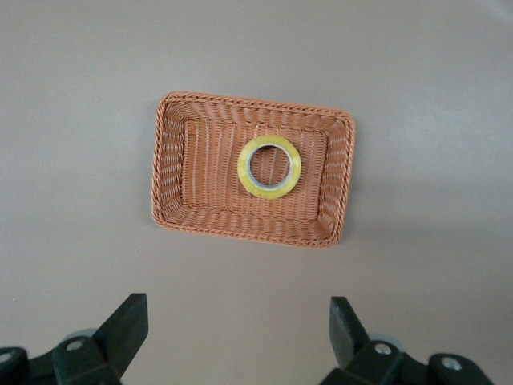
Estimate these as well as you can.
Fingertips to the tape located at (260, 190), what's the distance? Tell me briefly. Estimated at 15.7 inches.
